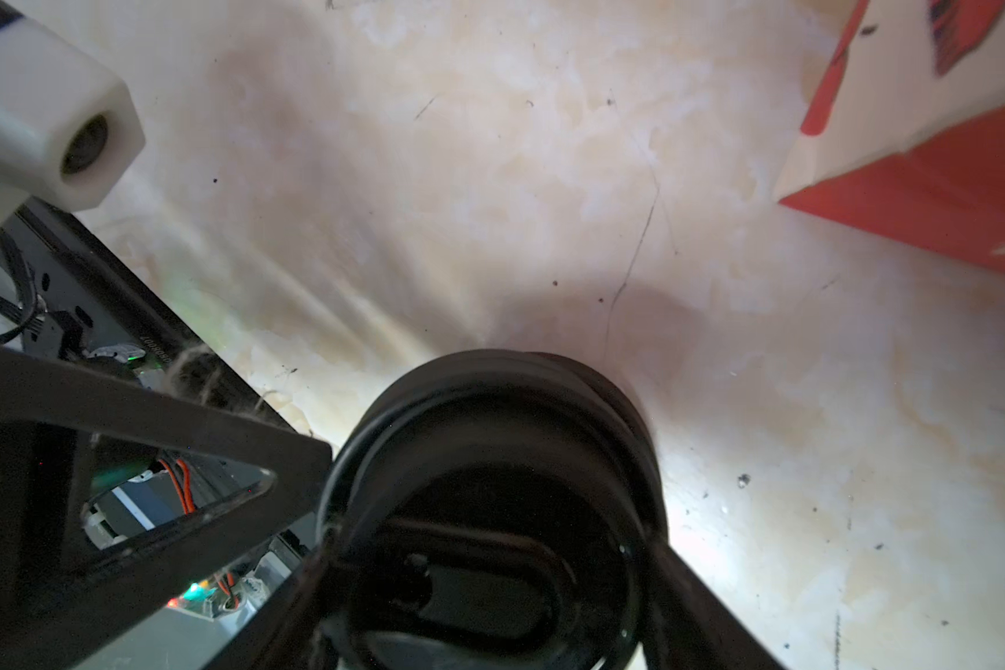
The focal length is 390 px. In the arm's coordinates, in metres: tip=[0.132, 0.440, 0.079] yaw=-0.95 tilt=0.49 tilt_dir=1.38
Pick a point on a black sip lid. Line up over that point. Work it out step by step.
Black sip lid: at (486, 595)
Spot straight below the gripper: (485, 551)
Gap right in the image ≈ 0.004 m
Gap up in the image ≈ -0.001 m
Image right, in the arm's axes = (cos(yaw), sin(yaw)) = (cos(-0.95), sin(-0.95)) = (0.582, -0.813)
Image up, in the arm's axes = (-sin(yaw), cos(yaw)) = (0.813, 0.582)
Move = gap right * image right + gap up * image up = 0.004 * (0.582, -0.813) + (-0.001) * (0.813, 0.582) = (0.002, -0.004) m
Goal = tip + move = (0.132, 0.440) + (0.002, -0.004) = (0.134, 0.436) m
Distance to move = sqrt(0.002^2 + (-0.004)^2) = 0.004 m
Lined up to begin with (within 0.02 m)? 0.004 < 0.02, so yes
